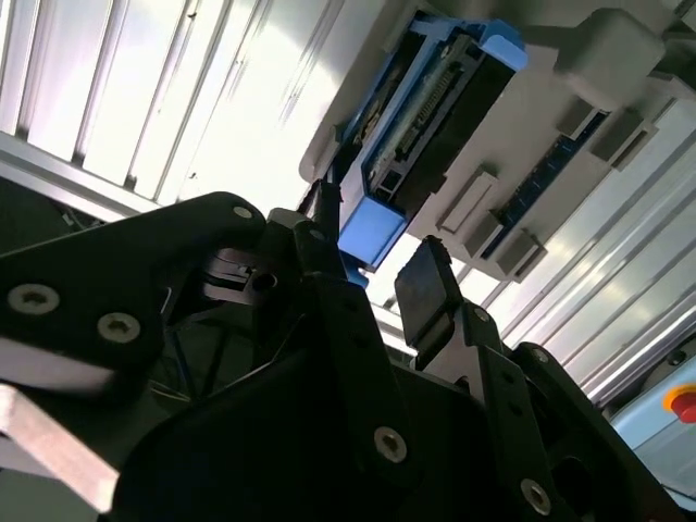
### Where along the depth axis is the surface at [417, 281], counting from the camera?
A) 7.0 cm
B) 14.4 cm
B)

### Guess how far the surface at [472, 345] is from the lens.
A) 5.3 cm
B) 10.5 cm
B)

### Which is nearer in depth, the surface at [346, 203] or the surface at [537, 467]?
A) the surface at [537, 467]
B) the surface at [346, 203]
A)

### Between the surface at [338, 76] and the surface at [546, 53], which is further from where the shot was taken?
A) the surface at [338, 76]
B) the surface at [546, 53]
A)

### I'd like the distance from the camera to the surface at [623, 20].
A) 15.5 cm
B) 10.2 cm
A)

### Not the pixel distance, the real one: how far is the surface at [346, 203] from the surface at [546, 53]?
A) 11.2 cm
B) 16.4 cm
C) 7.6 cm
A)

